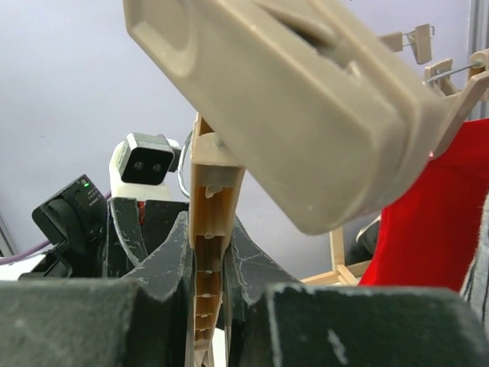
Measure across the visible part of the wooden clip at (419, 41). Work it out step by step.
Real span ≈ 5.8 cm
Edges: (419, 25), (420, 64)
Apparent span = √((420 - 419)² + (64 - 25)²) = 39 px
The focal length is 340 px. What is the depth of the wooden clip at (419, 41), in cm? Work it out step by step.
Depth = focal length × real span / apparent span = 340 × 5.8 / 39 = 50.6 cm
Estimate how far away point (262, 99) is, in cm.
6.9
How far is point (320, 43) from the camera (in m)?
0.07
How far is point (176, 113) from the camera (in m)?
0.66
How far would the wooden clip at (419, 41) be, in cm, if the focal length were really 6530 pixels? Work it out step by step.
Depth = focal length × real span / apparent span = 6530 × 5.8 / 39 = 971.1 cm
